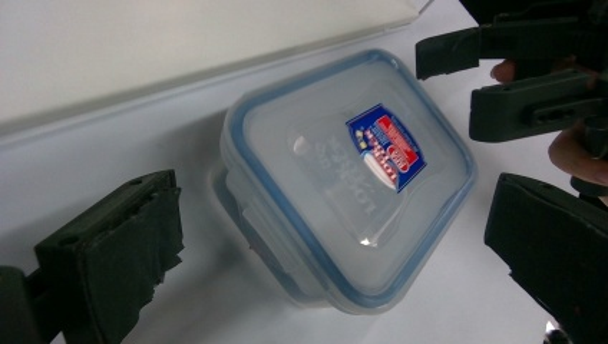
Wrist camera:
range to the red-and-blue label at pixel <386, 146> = 13.5 cm
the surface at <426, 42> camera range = 18.9 cm
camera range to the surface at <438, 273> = 19.4 cm
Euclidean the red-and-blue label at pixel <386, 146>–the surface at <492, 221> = 5.6 cm
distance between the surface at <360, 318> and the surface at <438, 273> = 6.9 cm
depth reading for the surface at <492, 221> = 8.9 cm
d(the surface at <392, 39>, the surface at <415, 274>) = 24.4 cm
